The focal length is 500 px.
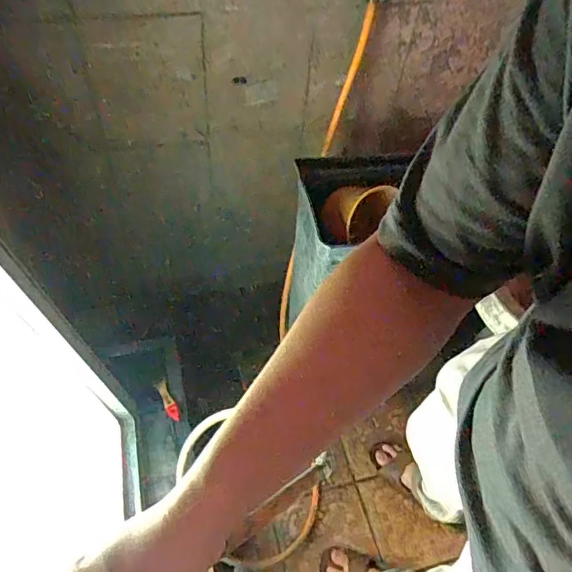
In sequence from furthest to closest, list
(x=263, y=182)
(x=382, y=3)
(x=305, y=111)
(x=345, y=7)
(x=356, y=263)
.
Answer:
(x=263, y=182) > (x=305, y=111) > (x=345, y=7) > (x=382, y=3) > (x=356, y=263)

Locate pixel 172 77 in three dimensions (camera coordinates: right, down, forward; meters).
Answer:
(-0.209, -0.382, 0.919)

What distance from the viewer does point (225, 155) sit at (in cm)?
107.6

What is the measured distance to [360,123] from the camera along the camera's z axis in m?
1.032

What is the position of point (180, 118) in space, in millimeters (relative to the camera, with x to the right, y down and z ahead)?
(-205, -325, 973)

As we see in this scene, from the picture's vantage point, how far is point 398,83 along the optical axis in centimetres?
100.9

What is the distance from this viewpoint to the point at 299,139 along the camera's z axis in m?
1.117

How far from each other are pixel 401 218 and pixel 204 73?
76.0 cm

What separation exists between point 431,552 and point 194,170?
0.952 metres

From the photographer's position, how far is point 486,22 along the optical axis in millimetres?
988

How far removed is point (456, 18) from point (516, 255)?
2.859ft

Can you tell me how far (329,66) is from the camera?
976 mm

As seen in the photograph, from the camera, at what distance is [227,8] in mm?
837

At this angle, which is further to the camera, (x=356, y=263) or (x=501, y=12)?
(x=501, y=12)

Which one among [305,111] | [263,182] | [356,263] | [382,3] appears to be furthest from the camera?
[263,182]

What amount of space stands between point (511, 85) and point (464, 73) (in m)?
0.940

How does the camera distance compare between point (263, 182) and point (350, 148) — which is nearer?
point (350, 148)

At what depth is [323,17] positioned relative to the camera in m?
0.923

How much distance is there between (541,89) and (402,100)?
88.5cm

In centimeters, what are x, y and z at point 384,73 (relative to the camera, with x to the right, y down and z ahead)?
(19.2, -41.2, 97.1)

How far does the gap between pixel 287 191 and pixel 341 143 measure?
0.813 feet

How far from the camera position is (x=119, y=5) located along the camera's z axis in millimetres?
759

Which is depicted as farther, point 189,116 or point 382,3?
point 189,116
